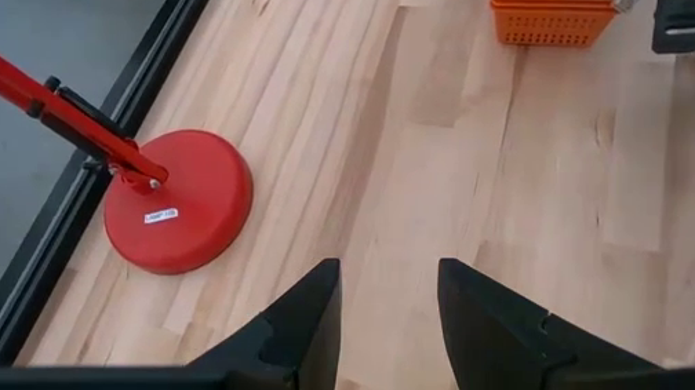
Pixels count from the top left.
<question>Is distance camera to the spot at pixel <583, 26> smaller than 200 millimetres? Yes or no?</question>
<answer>No.</answer>
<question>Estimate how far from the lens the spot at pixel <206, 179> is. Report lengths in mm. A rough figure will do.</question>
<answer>426 millimetres.</answer>
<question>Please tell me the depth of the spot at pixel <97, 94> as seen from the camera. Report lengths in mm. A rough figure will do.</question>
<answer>1853 millimetres.</answer>
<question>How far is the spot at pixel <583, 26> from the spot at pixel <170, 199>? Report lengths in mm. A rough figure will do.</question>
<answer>416 millimetres.</answer>
